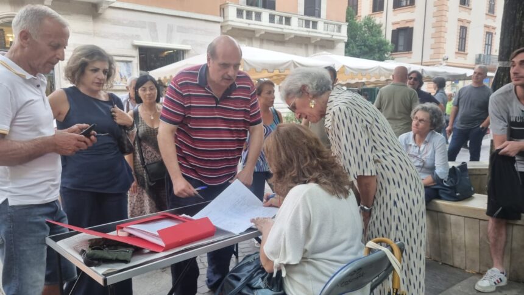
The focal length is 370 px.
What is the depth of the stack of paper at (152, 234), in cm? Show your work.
Edge pixels: (123, 228), (165, 244)
Physical span: about 19.4 cm
Apparent span = sqrt((165 - 123)^2 + (244 - 228)^2) = 45 px
Depth = focal length * physical span / apparent span = 370 * 19.4 / 45 = 159.5 cm
